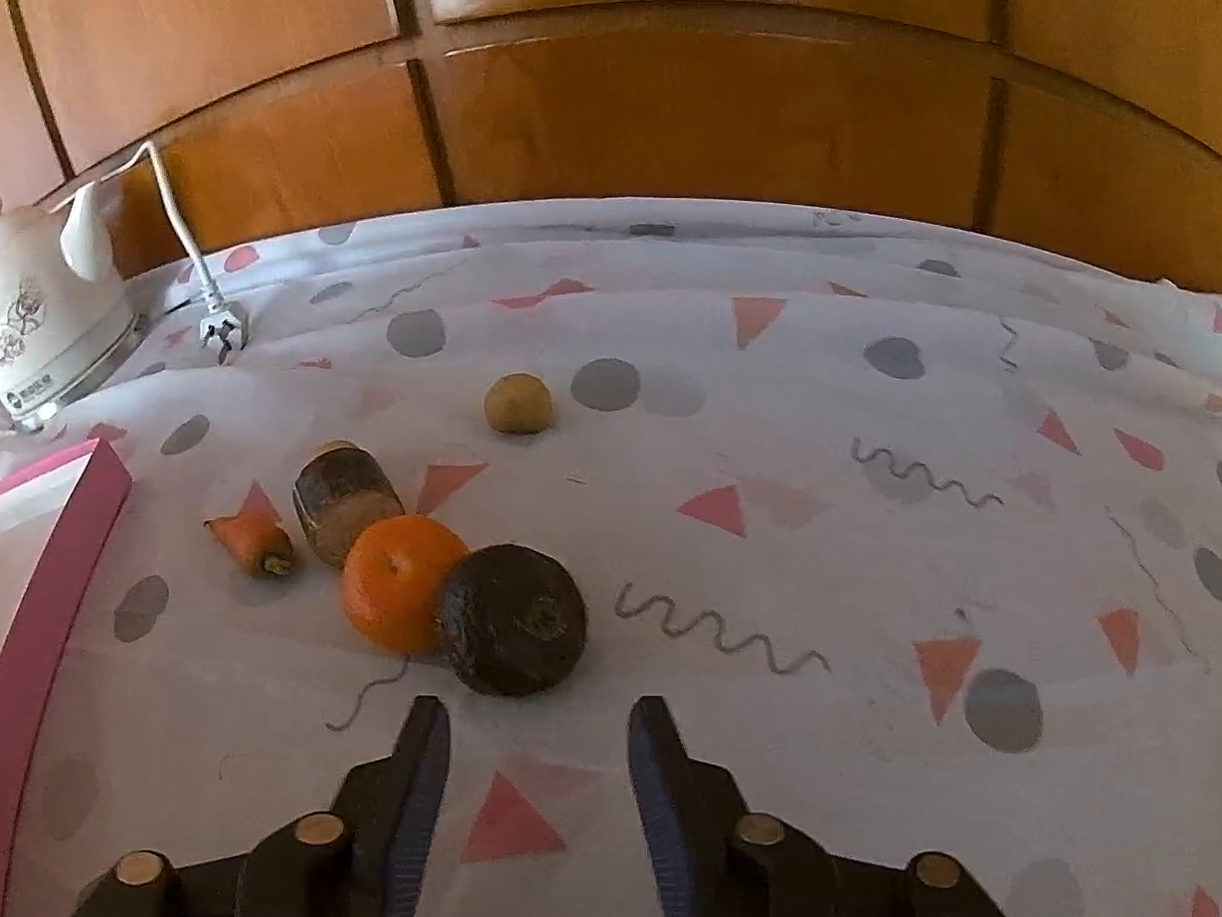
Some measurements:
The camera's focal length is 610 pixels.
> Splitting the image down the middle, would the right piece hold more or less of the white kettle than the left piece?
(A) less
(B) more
A
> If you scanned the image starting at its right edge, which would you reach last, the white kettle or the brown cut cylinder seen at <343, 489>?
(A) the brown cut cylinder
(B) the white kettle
B
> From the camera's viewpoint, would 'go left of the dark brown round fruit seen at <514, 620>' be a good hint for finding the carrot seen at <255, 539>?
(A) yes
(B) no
A
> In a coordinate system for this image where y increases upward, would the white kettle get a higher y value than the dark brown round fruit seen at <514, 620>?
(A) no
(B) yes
B
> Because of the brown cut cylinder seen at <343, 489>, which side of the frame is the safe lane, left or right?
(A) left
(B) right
B
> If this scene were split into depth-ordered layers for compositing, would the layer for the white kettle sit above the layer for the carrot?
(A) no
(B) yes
A
